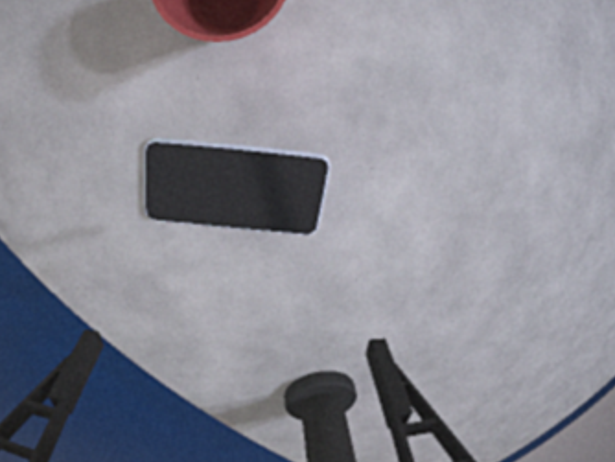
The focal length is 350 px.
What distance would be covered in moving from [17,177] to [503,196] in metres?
0.47

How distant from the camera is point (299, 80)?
0.25 meters

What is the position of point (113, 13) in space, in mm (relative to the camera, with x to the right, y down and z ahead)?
(-139, -160, 196)

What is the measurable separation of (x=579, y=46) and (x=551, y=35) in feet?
0.16

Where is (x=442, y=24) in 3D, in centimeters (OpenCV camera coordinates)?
(11.5, -16.1, 23.9)

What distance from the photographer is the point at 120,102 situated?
0.23m

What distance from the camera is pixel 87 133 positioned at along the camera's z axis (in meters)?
0.23

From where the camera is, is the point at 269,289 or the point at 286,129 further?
the point at 269,289

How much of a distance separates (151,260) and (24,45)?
22.3 centimetres

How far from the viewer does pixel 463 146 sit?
11.49 inches

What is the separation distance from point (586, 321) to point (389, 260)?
18.24 inches

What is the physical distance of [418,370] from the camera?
1.421ft

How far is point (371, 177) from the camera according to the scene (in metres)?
0.29

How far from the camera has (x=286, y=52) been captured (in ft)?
0.77

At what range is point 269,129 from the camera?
260 mm
